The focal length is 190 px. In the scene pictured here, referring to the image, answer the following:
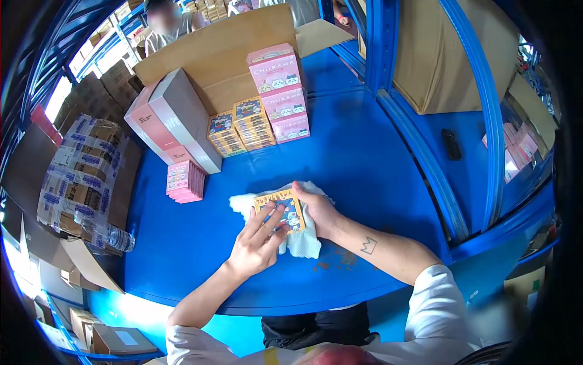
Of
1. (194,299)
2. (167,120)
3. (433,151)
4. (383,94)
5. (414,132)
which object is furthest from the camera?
(383,94)

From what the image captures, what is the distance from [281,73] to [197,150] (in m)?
0.259

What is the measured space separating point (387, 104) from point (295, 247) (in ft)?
1.728

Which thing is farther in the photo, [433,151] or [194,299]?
[433,151]

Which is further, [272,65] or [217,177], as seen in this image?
[217,177]

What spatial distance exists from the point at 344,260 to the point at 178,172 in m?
0.431

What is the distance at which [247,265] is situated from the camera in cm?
28.9

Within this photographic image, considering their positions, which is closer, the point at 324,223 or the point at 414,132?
the point at 324,223

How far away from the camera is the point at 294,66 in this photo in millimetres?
322

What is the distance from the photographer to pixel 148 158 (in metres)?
0.612

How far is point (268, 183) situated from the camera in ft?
1.460

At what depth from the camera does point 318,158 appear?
1.481 feet

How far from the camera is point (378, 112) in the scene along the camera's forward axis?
0.515 meters

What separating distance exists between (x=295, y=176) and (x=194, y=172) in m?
0.259

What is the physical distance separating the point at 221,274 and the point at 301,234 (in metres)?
0.173

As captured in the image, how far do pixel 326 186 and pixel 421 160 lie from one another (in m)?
0.276

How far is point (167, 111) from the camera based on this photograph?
0.990ft

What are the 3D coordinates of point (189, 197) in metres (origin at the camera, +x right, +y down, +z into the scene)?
(-0.231, 0.063, 0.422)

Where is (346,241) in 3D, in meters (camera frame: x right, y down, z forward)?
(0.116, 0.125, 0.305)

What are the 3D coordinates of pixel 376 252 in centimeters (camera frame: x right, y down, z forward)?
(16.3, 14.0, 27.2)

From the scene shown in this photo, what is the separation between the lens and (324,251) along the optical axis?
338mm

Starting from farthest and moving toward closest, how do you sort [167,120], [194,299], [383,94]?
[383,94] > [167,120] > [194,299]

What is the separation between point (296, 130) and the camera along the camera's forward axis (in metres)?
0.477
